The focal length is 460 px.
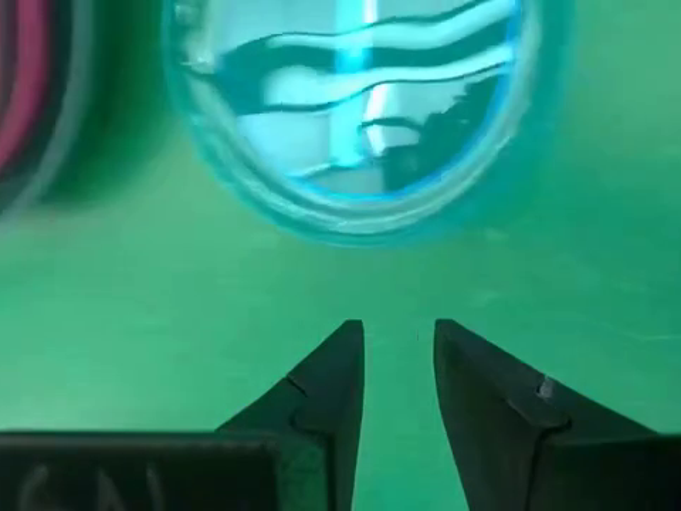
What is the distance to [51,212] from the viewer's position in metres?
0.270

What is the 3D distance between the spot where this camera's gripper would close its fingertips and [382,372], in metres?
0.119

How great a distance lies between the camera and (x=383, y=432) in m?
0.231

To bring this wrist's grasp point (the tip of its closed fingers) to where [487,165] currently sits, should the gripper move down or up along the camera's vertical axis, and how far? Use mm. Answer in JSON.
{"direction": "up", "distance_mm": 54}

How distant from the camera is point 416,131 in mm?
184

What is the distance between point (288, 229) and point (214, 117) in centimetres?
6.2

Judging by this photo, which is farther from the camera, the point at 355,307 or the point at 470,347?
the point at 355,307

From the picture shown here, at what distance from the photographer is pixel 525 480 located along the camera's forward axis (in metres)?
0.061

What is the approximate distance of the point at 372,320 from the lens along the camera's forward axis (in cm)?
21.6

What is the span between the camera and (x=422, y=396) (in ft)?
0.715

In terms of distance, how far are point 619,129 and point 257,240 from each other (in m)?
0.160

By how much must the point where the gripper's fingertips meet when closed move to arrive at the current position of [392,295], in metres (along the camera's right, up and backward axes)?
(0.010, 0.001, -0.100)

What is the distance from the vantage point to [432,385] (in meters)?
0.214

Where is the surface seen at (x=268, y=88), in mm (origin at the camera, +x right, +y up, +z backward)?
(-31, 73, -202)

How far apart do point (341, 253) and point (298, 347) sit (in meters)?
0.057

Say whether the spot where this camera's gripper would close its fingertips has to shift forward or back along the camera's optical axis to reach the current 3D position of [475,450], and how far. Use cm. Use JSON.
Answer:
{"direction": "back", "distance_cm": 3.0}

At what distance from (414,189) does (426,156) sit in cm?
1.4

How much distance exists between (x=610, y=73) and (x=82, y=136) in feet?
0.814

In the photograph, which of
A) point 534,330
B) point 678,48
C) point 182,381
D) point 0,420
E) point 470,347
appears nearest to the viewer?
point 470,347

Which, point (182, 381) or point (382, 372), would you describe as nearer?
point (382, 372)

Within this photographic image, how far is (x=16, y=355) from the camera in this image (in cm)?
31.9

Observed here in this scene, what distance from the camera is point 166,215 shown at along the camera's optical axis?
24.1 cm

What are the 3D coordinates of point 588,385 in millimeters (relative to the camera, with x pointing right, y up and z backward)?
(104, -54, -187)

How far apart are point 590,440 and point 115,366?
0.968ft

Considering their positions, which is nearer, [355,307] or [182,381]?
[355,307]

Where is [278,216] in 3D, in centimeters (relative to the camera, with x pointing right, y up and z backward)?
(-2.9, 1.8, -21.7)

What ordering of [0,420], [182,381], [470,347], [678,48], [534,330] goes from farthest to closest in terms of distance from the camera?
[0,420]
[182,381]
[534,330]
[678,48]
[470,347]
